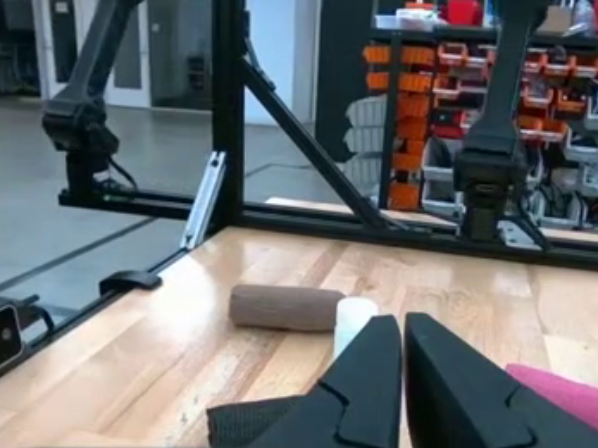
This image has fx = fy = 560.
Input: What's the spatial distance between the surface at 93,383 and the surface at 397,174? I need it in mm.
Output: 2430mm
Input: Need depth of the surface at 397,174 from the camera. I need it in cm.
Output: 275.0cm
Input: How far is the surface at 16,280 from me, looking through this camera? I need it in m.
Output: 2.654m
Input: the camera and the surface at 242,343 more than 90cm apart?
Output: No
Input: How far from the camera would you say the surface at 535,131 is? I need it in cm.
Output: 215.1cm
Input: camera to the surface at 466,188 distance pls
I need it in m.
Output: 0.741m
